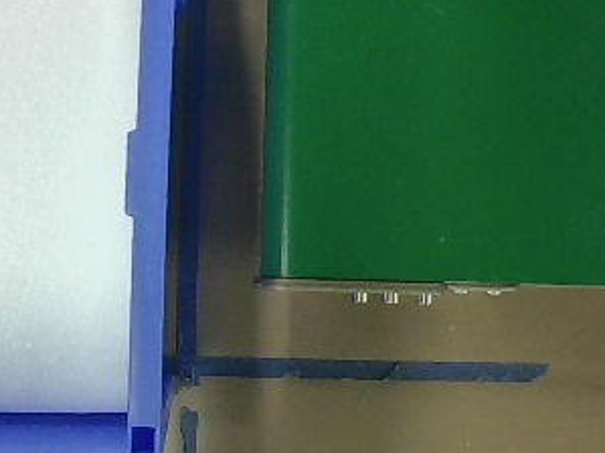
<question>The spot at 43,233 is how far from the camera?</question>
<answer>16.9 in</answer>
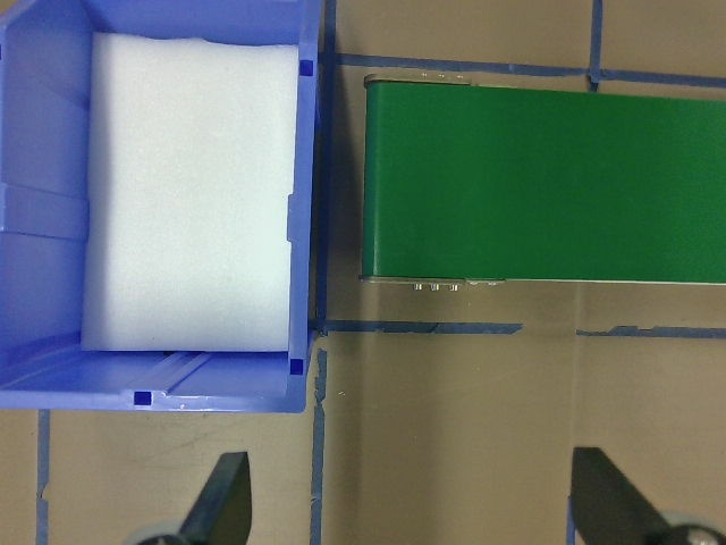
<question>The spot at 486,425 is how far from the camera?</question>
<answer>19.0 in</answer>
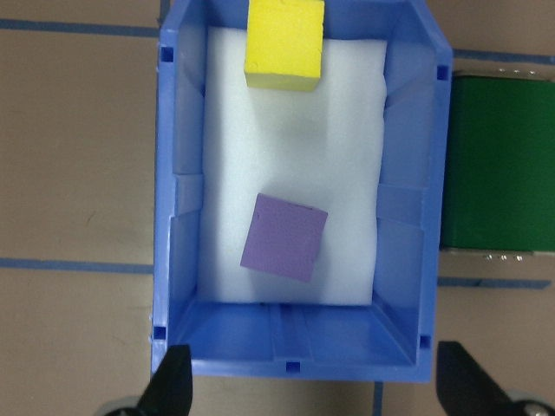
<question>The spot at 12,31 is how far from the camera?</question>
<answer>15.7 in</answer>
